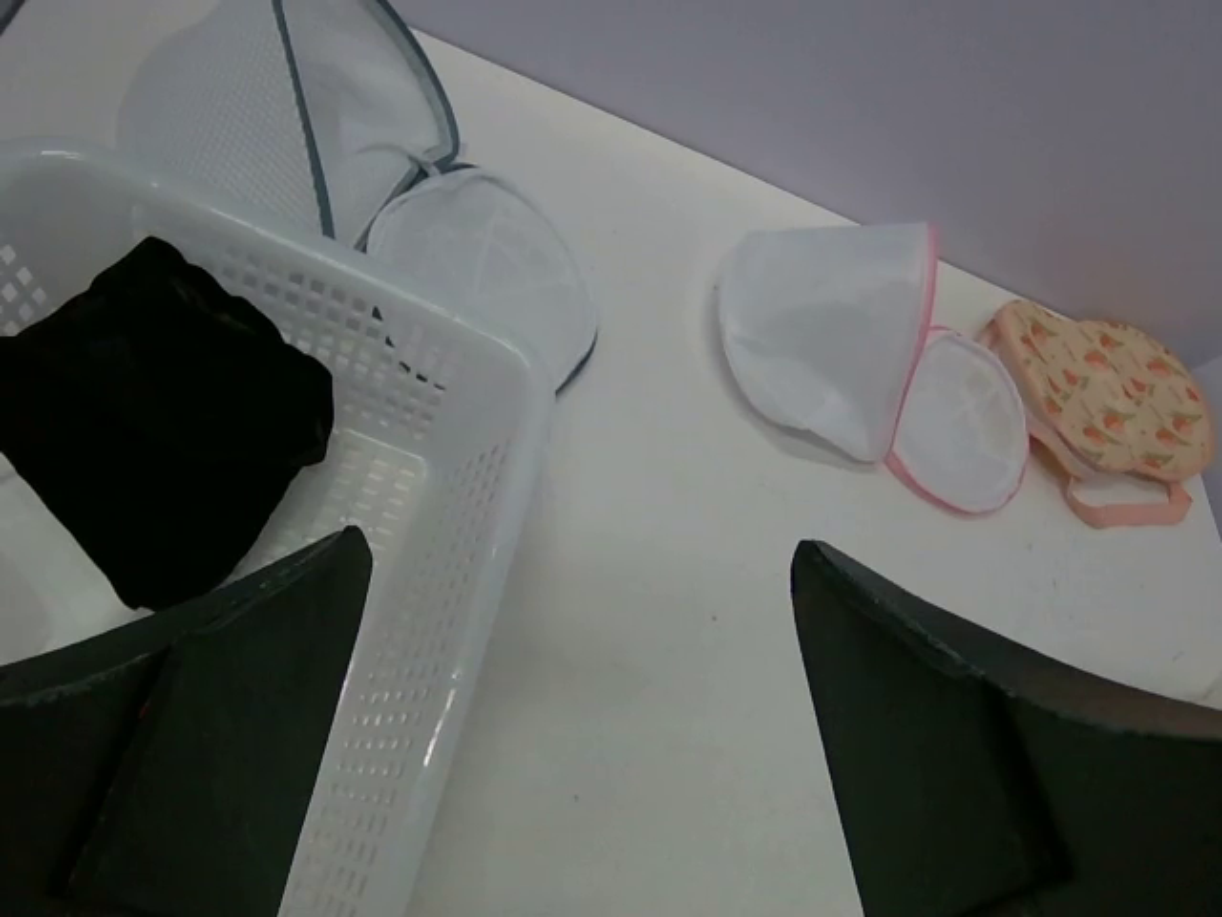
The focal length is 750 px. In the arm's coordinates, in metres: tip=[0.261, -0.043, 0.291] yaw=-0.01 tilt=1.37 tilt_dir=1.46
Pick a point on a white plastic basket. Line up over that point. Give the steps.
White plastic basket: at (449, 575)
Going straight down, the gripper lands at: (389, 707)
Offset right in the picture: about 0.016 m
Offset up in the picture: about 0.057 m
Picture right, in the arm's axes = (cos(yaw), sin(yaw)) = (cos(-0.01), sin(-0.01)) = (1.000, -0.010)
Picture up, in the arm's axes = (-sin(yaw), cos(yaw)) = (0.010, 1.000)
Move = offset right * picture right + offset up * picture up = 0.016 * (1.000, -0.010) + 0.057 * (0.010, 1.000) = (0.017, 0.057) m
Target = tip + move = (0.261, -0.043) + (0.017, 0.057) = (0.278, 0.014) m
Distance to move = sqrt(0.017^2 + 0.057^2) = 0.059 m
Lined up before the move (within 0.02 m)? 0.059 >= 0.02, so no
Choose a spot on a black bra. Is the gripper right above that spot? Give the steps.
Black bra: at (165, 440)
Going straight down, the gripper lands at: (389, 707)
Offset right in the picture: about -0.114 m
Offset up in the picture: about 0.102 m
Picture right, in the arm's axes = (cos(yaw), sin(yaw)) = (cos(-0.01), sin(-0.01)) = (1.000, -0.010)
Picture up, in the arm's axes = (-sin(yaw), cos(yaw)) = (0.010, 1.000)
Move = offset right * picture right + offset up * picture up = -0.114 * (1.000, -0.010) + 0.102 * (0.010, 1.000) = (-0.113, 0.103) m
Target = tip + move = (0.261, -0.043) + (-0.113, 0.103) = (0.148, 0.060) m
Distance to move = sqrt((-0.113)^2 + 0.103^2) = 0.153 m
Lined up (within 0.02 m)? 0.153 >= 0.02, so no
